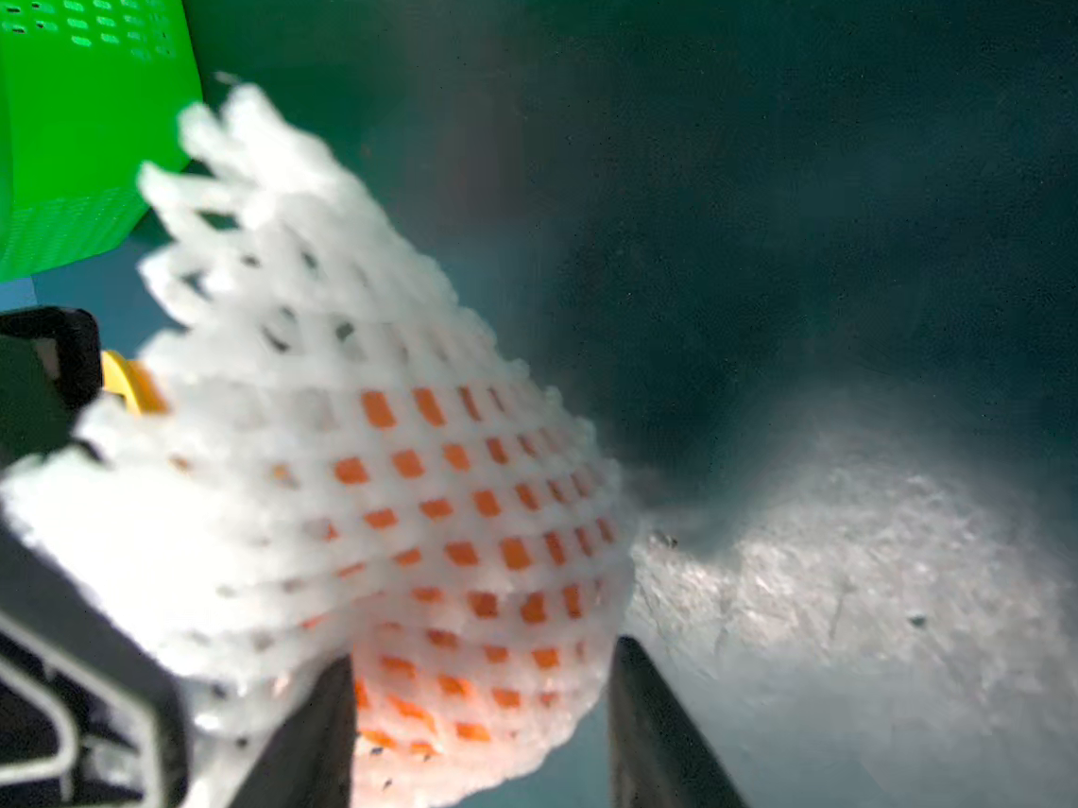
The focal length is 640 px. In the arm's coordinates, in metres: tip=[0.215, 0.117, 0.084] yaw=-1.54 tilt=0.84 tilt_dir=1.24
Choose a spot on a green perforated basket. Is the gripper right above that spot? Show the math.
Green perforated basket: at (85, 83)
Spot straight below the gripper: (488, 676)
Offset right in the image ≈ -0.251 m
Offset up in the image ≈ 0.108 m
Image right, in the arm's axes = (cos(yaw), sin(yaw)) = (cos(-1.54), sin(-1.54)) = (0.031, -1.000)
Image up, in the arm's axes = (-sin(yaw), cos(yaw)) = (1.000, 0.031)
Move = offset right · image right + offset up · image up = -0.251 · (0.031, -1.000) + 0.108 · (1.000, 0.031) = (0.100, 0.254) m
Goal = tip + move = (0.215, 0.117) + (0.100, 0.254) = (0.315, 0.371) m
Length of the move = √(0.100² + 0.254²) = 0.273 m
Lined up (within 0.02 m)? 0.273 ≥ 0.02, so no
